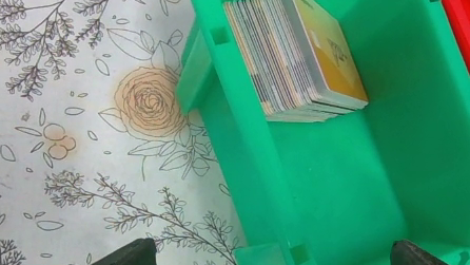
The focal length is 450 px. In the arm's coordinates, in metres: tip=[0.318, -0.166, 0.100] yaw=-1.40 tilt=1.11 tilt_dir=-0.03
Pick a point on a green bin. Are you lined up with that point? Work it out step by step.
Green bin: at (359, 177)
Going straight down, the gripper lands at: (209, 262)
Error right in the image: about 0.090 m
Error up in the image: about 0.051 m
Image right, in the arm's axes = (cos(yaw), sin(yaw)) = (cos(-1.40), sin(-1.40)) = (0.170, -0.985)
Image up, in the arm's axes = (-sin(yaw), cos(yaw)) = (0.985, 0.170)
Move = error right * image right + error up * image up = 0.090 * (0.170, -0.985) + 0.051 * (0.985, 0.170) = (0.066, -0.080) m
Target = tip + move = (0.318, -0.166) + (0.066, -0.080) = (0.384, -0.246) m
Length of the move = sqrt(0.066^2 + (-0.080)^2) = 0.104 m
Lined up (within 0.02 m)? 0.104 >= 0.02, so no
